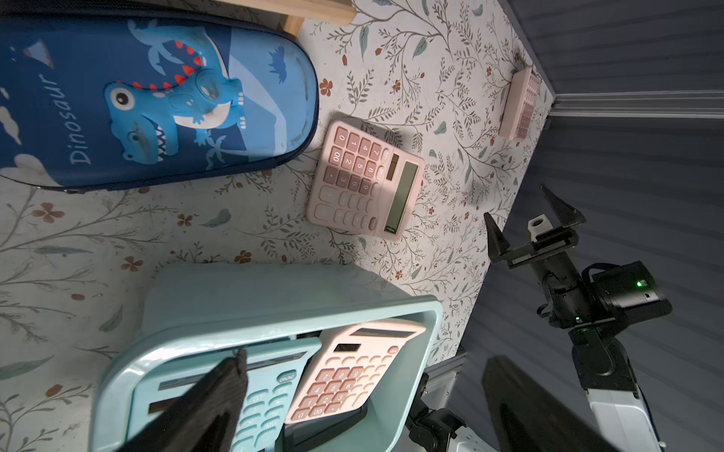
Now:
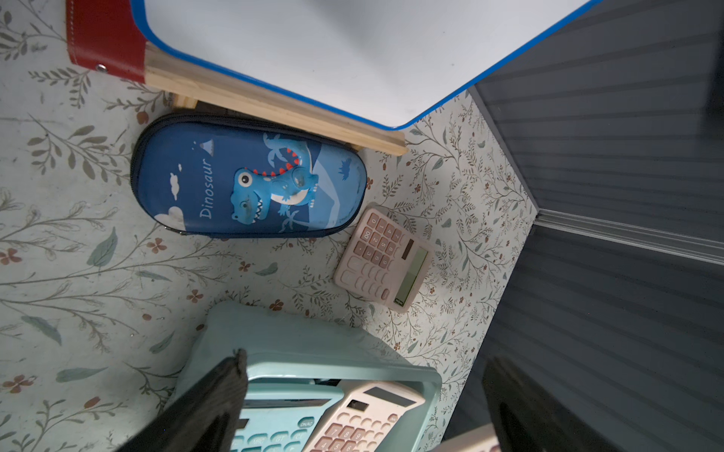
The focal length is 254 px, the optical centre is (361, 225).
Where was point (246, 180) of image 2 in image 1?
[124, 100]
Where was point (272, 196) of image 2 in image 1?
[175, 119]
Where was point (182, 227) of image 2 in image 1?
[52, 182]
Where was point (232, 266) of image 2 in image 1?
[168, 222]
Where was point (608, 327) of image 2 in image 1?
[634, 217]
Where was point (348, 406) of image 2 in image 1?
[336, 350]
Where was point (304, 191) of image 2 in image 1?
[225, 106]
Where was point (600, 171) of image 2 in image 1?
[640, 18]
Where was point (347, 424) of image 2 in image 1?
[339, 366]
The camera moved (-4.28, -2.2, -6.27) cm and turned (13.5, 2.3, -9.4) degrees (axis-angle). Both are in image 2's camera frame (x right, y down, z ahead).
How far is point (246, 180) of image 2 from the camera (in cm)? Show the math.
Same point in image 1: (124, 100)
Lens distortion: small, but non-square pixels can throw off triangulation
Depth ≈ 23.9 cm
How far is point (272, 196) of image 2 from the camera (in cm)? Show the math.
Same point in image 1: (175, 119)
Lens distortion: small
With the camera's turn undone = (175, 119) rotated by (-13.5, -2.3, 9.4) degrees = (189, 154)
Shift in x = 189 − 272 = -83 px
Pixels from centre = 189 − 361 = -172 px
Depth = (focal length × move right − pixels from centre × move ahead) ÷ shift = (254 × (-4.28) − (-172) × (-6.27)) ÷ (-83) = (-1087.12 − 1078.44) ÷ (-83) = -2165.56 ÷ (-83) = 26.1 cm
